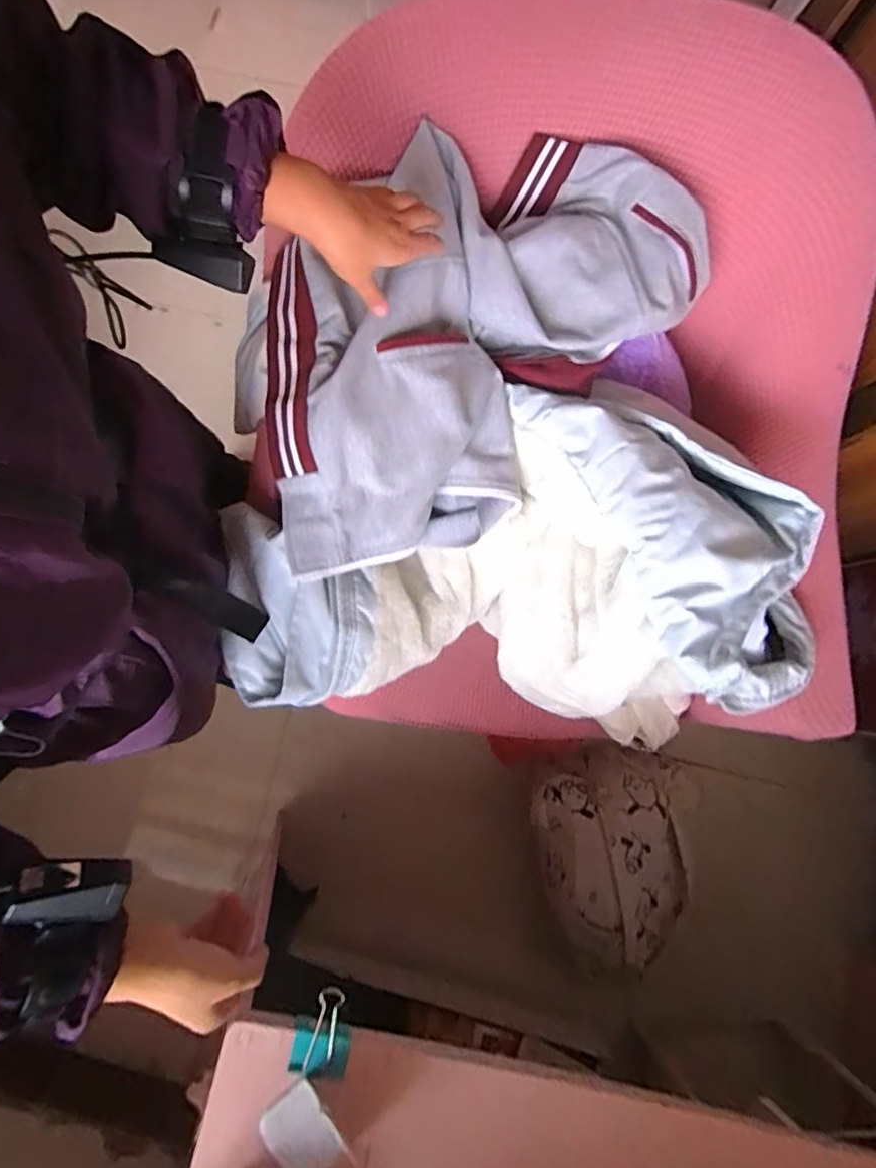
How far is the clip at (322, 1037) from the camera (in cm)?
51.8
